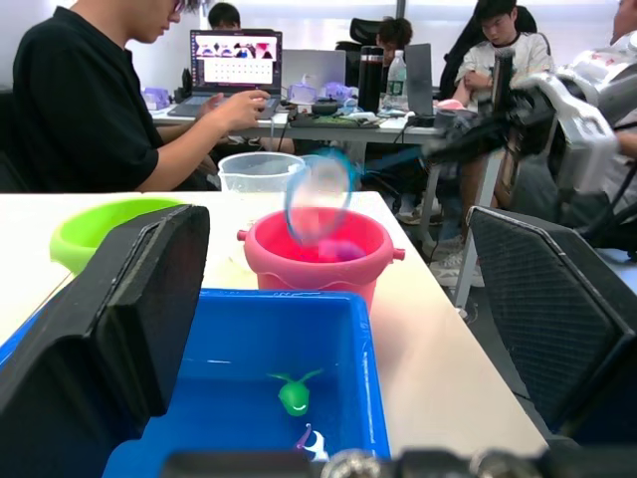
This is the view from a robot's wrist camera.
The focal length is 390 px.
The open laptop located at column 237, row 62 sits 56.9 inches from the camera.
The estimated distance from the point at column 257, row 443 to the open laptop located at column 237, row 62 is 57.5 inches.
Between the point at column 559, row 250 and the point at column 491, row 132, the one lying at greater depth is the point at column 491, row 132.
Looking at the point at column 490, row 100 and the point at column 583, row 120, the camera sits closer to the point at column 583, row 120.
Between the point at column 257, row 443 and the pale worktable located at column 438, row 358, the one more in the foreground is the point at column 257, row 443.
